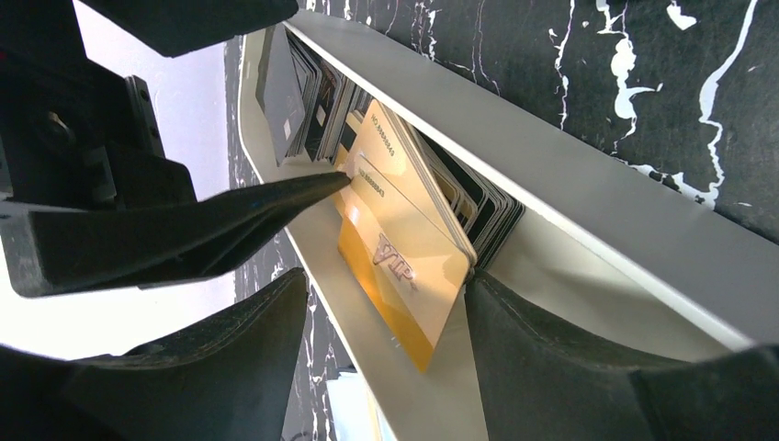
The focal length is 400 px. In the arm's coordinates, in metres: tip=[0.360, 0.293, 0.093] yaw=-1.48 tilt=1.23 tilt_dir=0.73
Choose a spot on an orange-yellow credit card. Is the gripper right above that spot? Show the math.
Orange-yellow credit card: pixel (407, 261)
Going straight down, the gripper lands at: (369, 271)
Offset right in the picture ≈ 0.002 m
Offset up in the picture ≈ 0.003 m
Picture right, in the arm's axes = (cos(yaw), sin(yaw)) = (cos(-1.48), sin(-1.48)) = (0.091, -0.996)
Picture up, in the arm's axes = (-sin(yaw), cos(yaw)) = (0.996, 0.091)
Move = offset right × picture right + offset up × picture up = 0.002 × (0.091, -0.996) + 0.003 × (0.996, 0.091) = (0.003, -0.002) m
New position = tip + move = (0.360, 0.293) + (0.003, -0.002) = (0.363, 0.291) m
Distance to move = √(0.003² + (-0.002)²) = 0.004 m
Lined up (within 0.02 m)? 0.004 < 0.02, so yes
